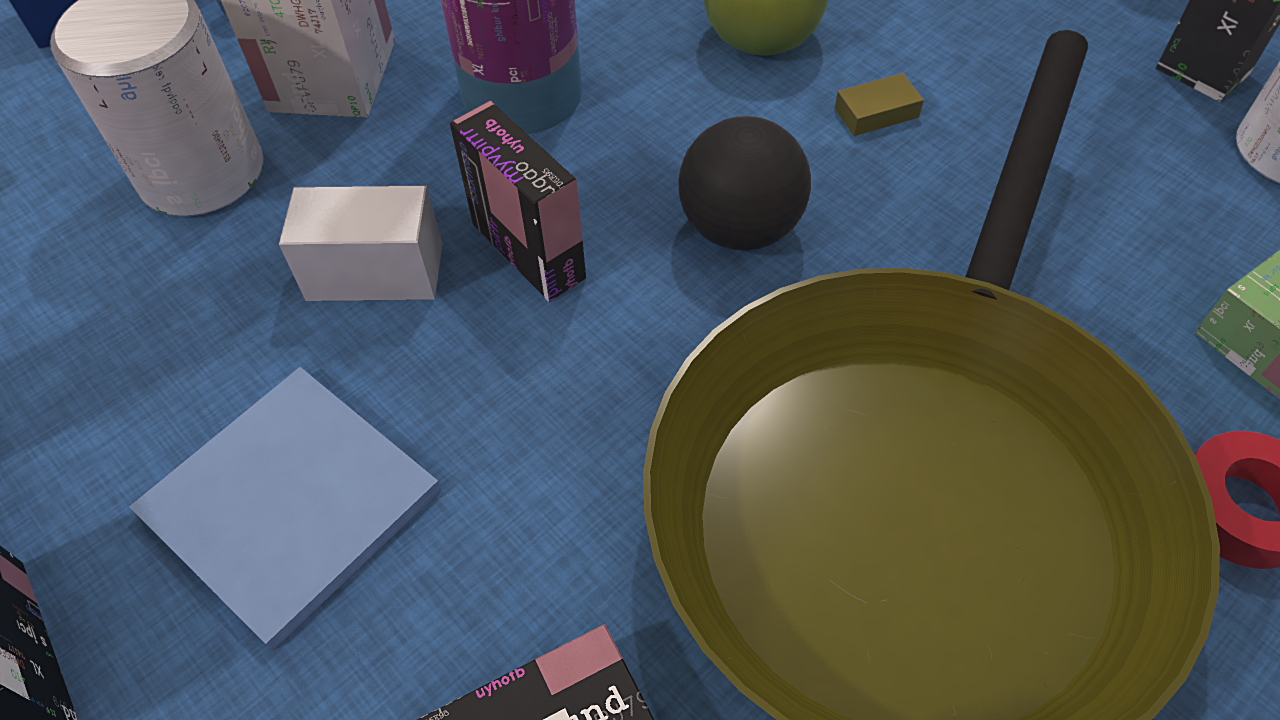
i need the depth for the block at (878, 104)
61.2 centimeters.
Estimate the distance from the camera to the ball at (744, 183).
51.3 centimeters.
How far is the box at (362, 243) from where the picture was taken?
51.3 centimeters.
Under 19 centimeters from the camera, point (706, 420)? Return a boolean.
False
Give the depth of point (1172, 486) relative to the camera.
44.3 centimeters.
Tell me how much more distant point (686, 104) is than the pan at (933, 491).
15.7 centimeters.
